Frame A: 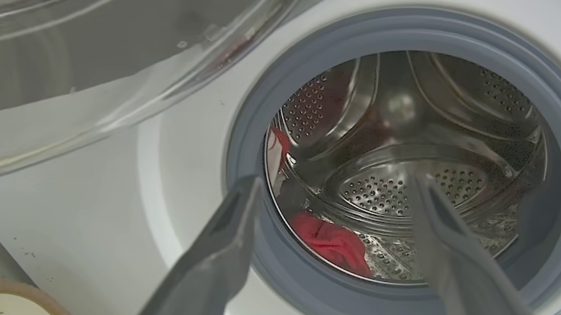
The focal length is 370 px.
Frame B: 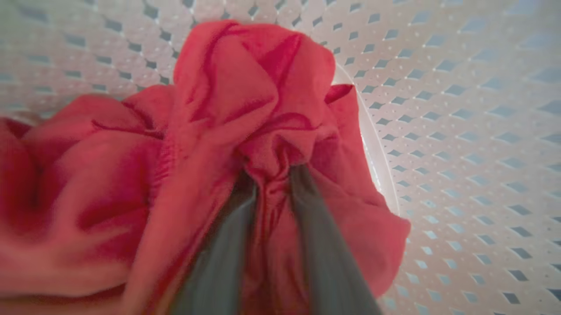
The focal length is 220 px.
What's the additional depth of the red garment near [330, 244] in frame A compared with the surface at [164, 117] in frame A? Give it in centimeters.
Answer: 14.9 cm.
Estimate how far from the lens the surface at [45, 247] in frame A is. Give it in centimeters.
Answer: 48.4 cm.
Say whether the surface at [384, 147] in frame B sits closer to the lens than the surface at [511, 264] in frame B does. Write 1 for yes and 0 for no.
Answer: 0
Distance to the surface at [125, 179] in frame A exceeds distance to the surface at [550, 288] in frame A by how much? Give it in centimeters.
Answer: 9.2 cm.
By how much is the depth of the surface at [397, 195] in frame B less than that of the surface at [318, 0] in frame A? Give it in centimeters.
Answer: 11.3 cm.
